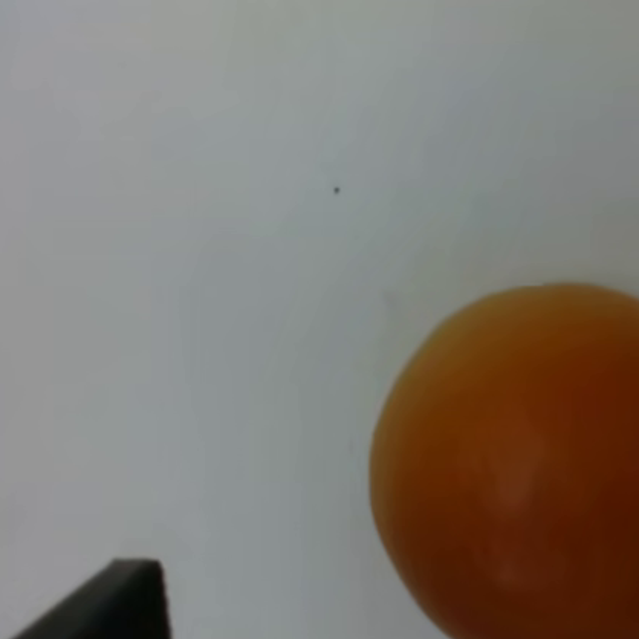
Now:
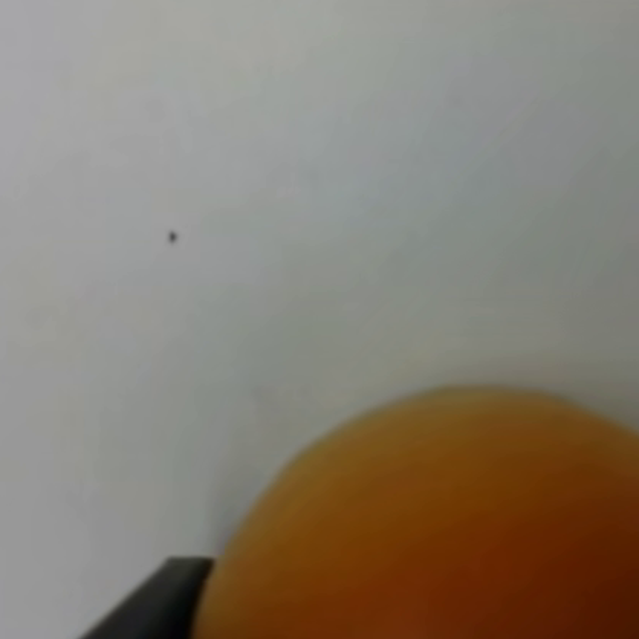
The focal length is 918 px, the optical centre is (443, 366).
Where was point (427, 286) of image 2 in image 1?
[500, 215]
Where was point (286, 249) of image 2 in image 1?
[407, 192]
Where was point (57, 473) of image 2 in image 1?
[246, 352]
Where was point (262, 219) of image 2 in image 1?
[391, 172]
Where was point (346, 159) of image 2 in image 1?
[448, 130]
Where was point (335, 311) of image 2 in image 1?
[438, 233]
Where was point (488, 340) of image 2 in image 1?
[541, 251]
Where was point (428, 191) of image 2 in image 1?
[502, 150]
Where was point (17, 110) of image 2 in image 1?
[235, 103]
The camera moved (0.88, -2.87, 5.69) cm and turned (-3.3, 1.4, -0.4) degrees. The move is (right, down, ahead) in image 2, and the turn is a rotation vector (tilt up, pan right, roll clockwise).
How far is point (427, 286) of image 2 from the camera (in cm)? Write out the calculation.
In image 1: (500, 215)
Lens distortion: small
With the camera's turn undone = (500, 215) rotated by (3.3, -1.4, 0.4) degrees = (479, 161)
Parallax in y = 161 − 286 = -125 px
Pixels from centre = 161 − 366 = -205 px
Depth = (focal length × move down − pixels from centre × move ahead) / parallax = (918 × (-2.87) − (-205) × 5.69) / (-125) = (-2634.66 − (-1166.45)) / (-125) = -1468.21 / (-125) = 11.7 cm
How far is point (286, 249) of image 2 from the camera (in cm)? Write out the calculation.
In image 1: (407, 192)
Lens distortion: small
With the camera's turn undone = (407, 192) rotated by (3.3, -1.4, 0.4) degrees = (385, 136)
Parallax in y = 136 − 249 = -113 px
Pixels from centre = 136 − 366 = -230 px
Depth = (focal length × move down − pixels from centre × move ahead) / parallax = (918 × (-2.87) − (-230) × 5.69) / (-113) = (-2634.66 − (-1308.7)) / (-113) = -1325.96 / (-113) = 11.7 cm
